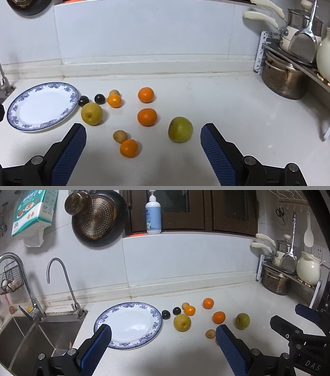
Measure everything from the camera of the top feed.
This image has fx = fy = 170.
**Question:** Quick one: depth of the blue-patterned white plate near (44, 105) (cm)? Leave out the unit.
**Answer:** 40.6

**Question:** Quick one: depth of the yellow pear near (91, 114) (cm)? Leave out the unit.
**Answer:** 34.0

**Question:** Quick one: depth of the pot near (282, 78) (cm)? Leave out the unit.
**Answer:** 40.6

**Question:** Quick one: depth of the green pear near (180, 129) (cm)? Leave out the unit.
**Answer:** 29.5

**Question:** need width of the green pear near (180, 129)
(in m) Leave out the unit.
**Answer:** 0.048

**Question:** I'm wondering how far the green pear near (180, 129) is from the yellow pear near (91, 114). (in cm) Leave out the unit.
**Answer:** 18.1

